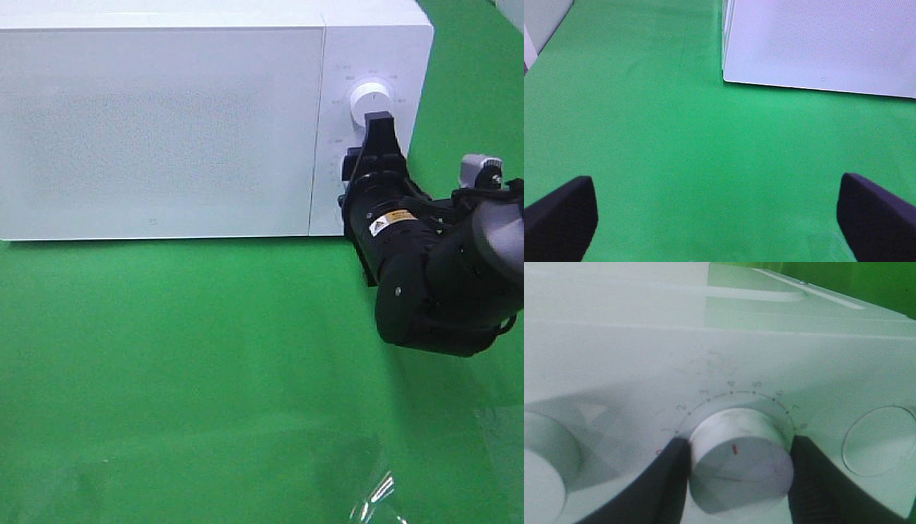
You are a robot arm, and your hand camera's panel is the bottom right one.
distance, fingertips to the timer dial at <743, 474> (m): 0.015
